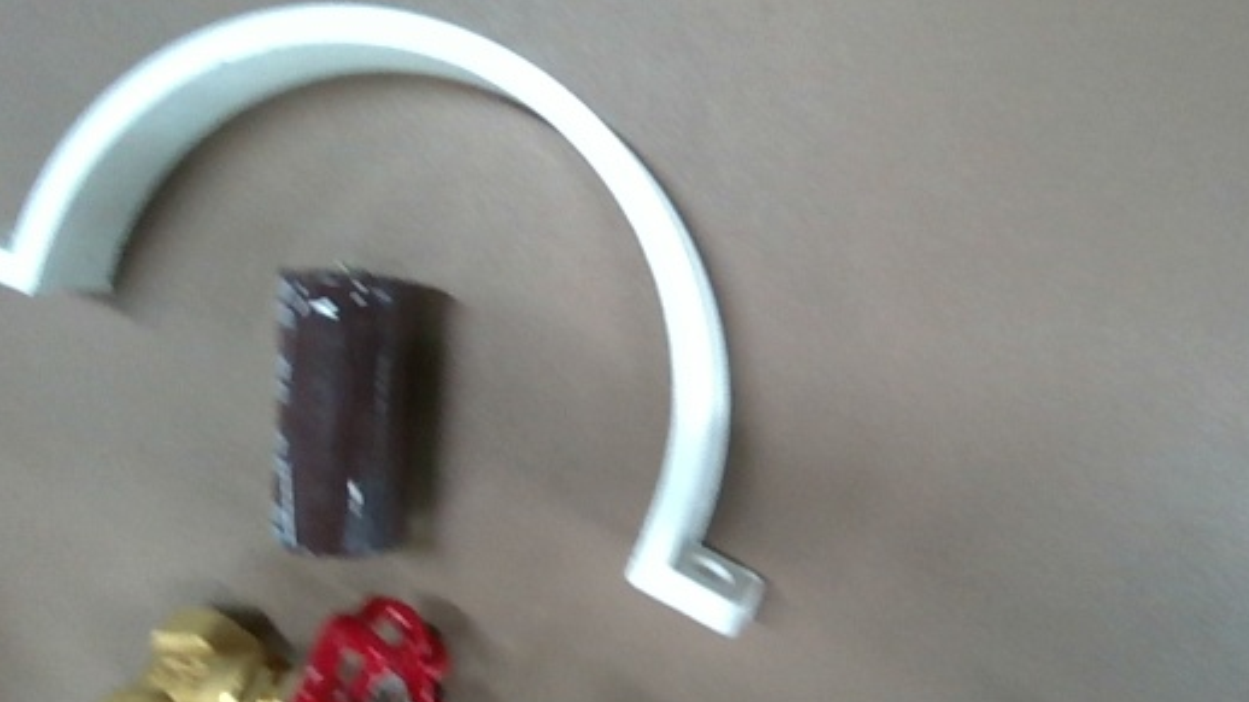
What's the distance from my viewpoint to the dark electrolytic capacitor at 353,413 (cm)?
around 20.2 centimeters
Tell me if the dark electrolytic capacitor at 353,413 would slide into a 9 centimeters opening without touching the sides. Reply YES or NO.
YES
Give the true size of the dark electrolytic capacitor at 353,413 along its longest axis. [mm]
around 63 millimeters
